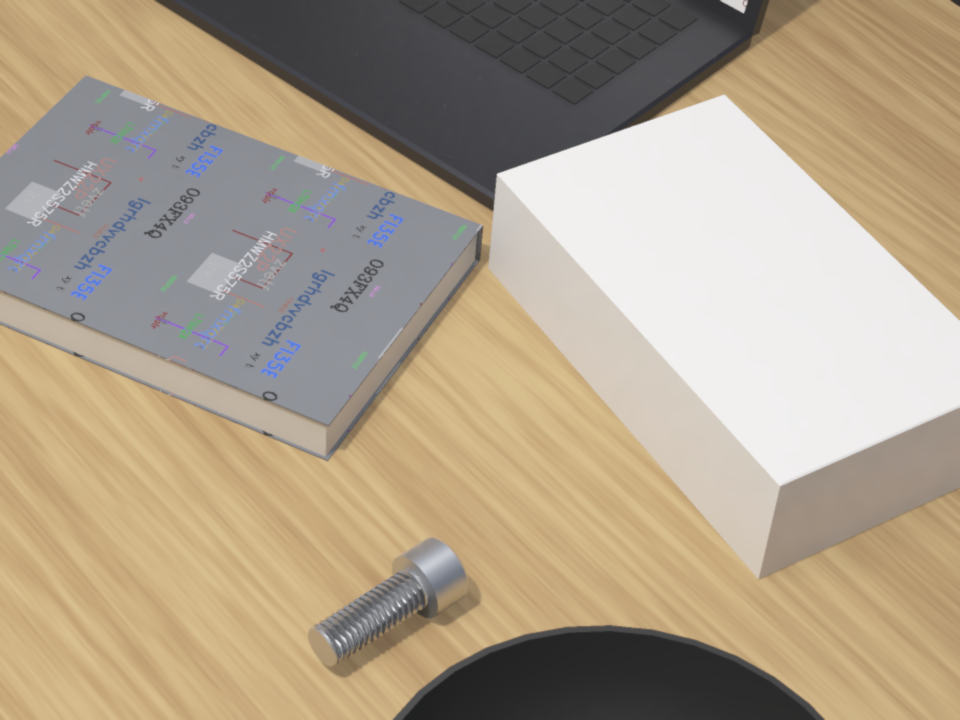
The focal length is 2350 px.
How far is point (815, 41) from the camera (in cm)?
136.1
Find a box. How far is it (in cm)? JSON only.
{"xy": [738, 328], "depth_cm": 109.1}
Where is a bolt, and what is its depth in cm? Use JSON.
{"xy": [393, 601], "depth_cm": 101.5}
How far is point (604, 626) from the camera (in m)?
0.937
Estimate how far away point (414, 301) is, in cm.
114.8
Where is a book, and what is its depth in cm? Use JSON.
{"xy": [219, 264], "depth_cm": 115.7}
